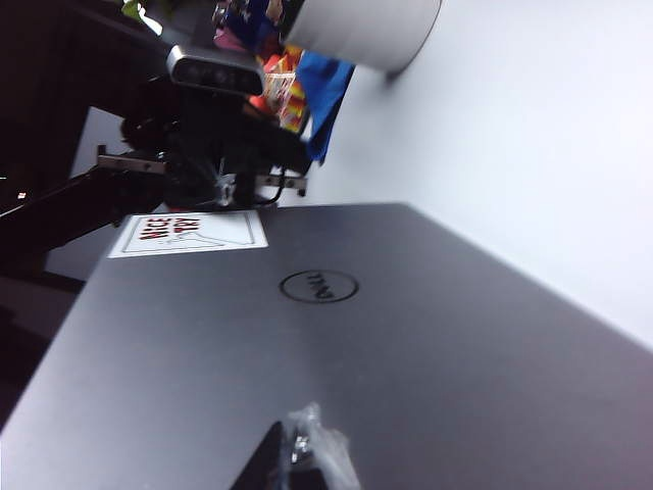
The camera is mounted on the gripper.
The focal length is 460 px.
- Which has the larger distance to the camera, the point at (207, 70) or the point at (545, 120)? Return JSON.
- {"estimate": "point at (207, 70)"}
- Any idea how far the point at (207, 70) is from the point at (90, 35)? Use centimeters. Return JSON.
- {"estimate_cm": 356.4}
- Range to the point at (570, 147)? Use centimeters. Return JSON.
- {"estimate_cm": 26.8}
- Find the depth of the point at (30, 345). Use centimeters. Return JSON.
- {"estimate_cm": 52.5}
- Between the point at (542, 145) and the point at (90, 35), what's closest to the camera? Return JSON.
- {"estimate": "point at (542, 145)"}
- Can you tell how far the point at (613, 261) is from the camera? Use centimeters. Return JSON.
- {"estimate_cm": 22.1}
